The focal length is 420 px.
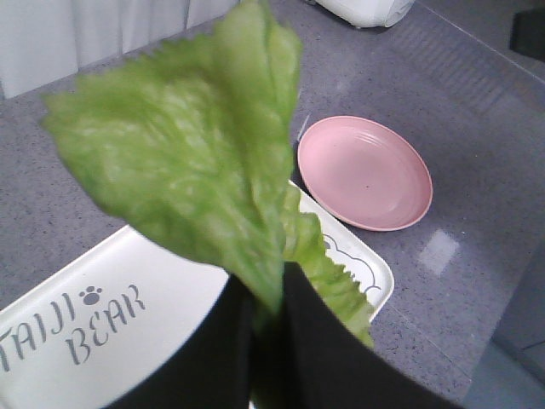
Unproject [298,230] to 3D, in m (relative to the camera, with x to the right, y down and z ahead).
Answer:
(0.012, 0.014, 0.135)

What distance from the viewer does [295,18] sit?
0.820 m

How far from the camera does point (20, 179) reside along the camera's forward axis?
49.3 centimetres

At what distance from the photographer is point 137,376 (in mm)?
398

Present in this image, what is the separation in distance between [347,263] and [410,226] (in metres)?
0.121

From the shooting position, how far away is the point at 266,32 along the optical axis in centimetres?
9.2

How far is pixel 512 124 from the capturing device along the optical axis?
0.770 metres

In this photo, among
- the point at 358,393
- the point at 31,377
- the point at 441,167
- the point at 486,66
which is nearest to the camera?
the point at 358,393

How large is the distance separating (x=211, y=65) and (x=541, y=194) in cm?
73.6

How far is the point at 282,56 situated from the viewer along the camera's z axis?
0.096 meters

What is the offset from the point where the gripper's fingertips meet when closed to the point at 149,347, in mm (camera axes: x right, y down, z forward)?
(-110, 127, 294)

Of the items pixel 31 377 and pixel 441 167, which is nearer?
pixel 31 377

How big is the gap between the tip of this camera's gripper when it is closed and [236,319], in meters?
0.035

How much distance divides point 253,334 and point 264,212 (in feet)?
0.090

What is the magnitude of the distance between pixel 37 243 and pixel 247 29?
0.442 metres

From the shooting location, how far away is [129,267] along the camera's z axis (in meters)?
0.454

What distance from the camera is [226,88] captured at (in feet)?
0.326

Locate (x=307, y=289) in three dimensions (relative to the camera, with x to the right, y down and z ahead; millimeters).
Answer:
(11, 24, 99)

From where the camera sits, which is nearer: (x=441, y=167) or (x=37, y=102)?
(x=37, y=102)

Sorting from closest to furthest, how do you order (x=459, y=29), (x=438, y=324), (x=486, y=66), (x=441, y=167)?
(x=438, y=324)
(x=441, y=167)
(x=486, y=66)
(x=459, y=29)

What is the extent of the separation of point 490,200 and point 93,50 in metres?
0.634

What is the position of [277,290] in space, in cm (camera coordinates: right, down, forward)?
(0.4, 2.5, 9.9)

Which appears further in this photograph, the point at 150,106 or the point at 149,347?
the point at 149,347

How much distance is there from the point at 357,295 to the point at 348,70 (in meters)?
0.677

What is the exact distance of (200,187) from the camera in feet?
0.321

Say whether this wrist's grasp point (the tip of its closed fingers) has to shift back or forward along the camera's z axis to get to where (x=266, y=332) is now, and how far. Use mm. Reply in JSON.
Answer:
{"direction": "back", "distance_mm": 19}

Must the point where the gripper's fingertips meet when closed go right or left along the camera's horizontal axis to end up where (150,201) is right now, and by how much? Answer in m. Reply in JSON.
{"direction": "left", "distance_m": 0.026}
